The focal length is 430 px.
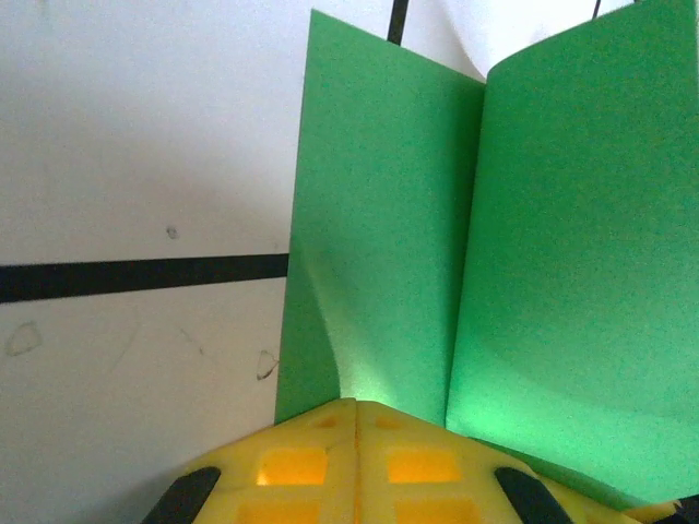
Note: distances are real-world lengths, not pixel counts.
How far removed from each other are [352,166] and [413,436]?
1.87 inches

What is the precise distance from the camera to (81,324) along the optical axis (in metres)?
0.049

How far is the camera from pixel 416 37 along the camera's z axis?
3.06 inches

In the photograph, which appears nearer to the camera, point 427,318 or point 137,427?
point 137,427

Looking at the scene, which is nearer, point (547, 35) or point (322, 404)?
point (322, 404)

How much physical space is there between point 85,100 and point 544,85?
74 mm

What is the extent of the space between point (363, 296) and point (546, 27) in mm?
92

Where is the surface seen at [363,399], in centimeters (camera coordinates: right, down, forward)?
(0.3, 3.0, 9.5)

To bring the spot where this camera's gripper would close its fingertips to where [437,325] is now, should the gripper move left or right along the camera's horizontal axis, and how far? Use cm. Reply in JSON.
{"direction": "right", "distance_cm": 2.2}

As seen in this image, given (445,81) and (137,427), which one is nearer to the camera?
(137,427)

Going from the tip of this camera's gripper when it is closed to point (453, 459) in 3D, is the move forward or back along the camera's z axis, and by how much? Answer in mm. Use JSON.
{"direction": "back", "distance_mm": 24}

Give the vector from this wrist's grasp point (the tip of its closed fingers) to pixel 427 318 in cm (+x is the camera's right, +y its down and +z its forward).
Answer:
(1.9, -2.1, 1.4)

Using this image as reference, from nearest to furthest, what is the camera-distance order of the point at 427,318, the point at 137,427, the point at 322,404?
the point at 137,427 → the point at 322,404 → the point at 427,318

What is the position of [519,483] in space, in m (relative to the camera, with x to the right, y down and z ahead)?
(0.024, 0.031, 0.060)

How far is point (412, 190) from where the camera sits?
0.293 feet

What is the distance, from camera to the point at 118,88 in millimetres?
45

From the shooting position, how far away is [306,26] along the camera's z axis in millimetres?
60

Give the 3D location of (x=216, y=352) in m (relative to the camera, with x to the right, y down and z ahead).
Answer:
(-0.019, 0.013, 0.064)

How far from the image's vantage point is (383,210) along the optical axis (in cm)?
8.4

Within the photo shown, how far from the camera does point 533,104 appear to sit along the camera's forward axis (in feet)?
0.268

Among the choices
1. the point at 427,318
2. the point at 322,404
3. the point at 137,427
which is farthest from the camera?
the point at 427,318

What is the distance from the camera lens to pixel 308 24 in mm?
60

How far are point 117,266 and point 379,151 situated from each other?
4.8 cm

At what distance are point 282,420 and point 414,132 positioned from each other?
60 millimetres

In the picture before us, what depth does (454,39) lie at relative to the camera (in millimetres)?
87

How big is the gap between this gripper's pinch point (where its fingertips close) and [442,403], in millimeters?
42
